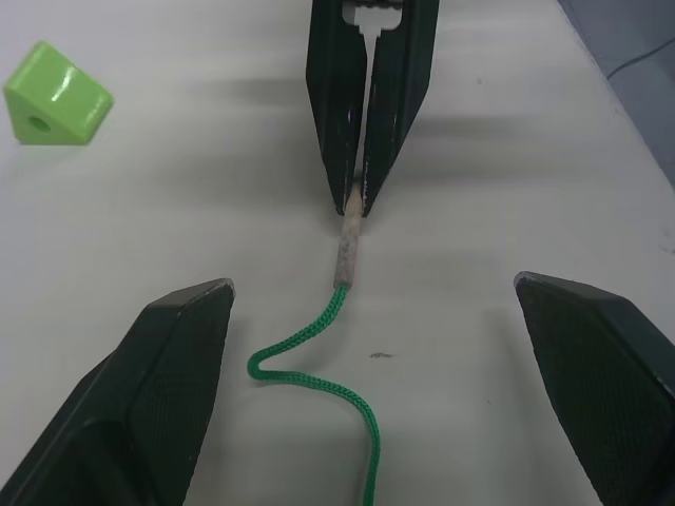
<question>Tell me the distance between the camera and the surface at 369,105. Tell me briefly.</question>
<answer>Roughly 0.118 m.</answer>
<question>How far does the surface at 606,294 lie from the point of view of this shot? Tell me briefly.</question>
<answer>The surface at 606,294 sits about 0.076 m away.</answer>
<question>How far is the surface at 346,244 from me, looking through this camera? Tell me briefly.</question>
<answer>About 0.124 m from the camera.</answer>
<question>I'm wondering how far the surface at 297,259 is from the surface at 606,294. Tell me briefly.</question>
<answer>Looks like 0.080 m.</answer>
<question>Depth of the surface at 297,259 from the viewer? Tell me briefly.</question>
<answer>The camera is 0.127 m from the surface at 297,259.</answer>
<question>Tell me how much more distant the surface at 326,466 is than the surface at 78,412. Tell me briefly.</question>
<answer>That's about 0.040 m.</answer>
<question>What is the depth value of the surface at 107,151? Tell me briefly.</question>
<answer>About 0.172 m from the camera.</answer>
